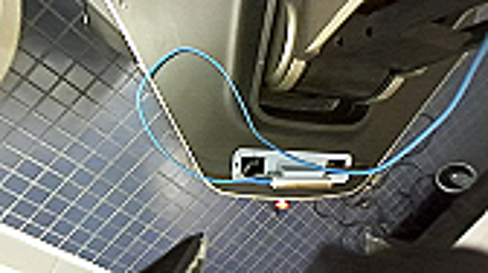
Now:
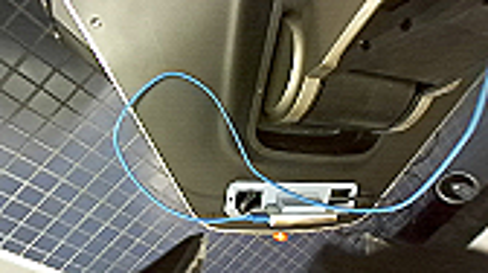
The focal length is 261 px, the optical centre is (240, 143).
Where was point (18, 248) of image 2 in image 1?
[36, 231]
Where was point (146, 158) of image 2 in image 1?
[157, 147]
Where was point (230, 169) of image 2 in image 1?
[236, 138]
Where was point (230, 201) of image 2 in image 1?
[236, 167]
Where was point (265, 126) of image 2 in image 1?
[267, 100]
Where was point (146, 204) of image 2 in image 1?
[157, 190]
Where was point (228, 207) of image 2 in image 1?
[234, 172]
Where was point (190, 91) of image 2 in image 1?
[200, 64]
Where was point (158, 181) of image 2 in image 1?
[167, 168]
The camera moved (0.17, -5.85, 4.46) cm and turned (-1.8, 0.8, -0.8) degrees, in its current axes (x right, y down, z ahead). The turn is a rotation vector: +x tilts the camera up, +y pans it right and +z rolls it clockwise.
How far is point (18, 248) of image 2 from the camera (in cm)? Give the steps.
In image 1: (36, 231)
Lens distortion: small
Corrected for the turn = (36, 231) rotated by (1.8, -0.8, 0.8) degrees = (31, 220)
Disparity in y = 220 − 248 = -28 px
Pixels from centre = 220 − 143 = 77 px
Depth = (focal length × move down − pixels from centre × move ahead) / disparity = (261 × (-5.85) − 77 × 4.46) / (-28) = (-1526.85 − 343.42) / (-28) = -1870.27 / (-28) = 66.8 cm
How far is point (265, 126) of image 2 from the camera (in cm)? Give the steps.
In image 1: (267, 100)
Lens distortion: small
Corrected for the turn = (267, 100) rotated by (1.8, -0.8, 0.8) degrees = (264, 92)
Disparity in y = 92 − 126 = -34 px
Pixels from centre = 92 − 143 = -51 px
Depth = (focal length × move down − pixels from centre × move ahead) / disparity = (261 × (-5.85) − (-51) × 4.46) / (-34) = (-1526.85 − (-227.46)) / (-34) = -1299.39 / (-34) = 38.2 cm
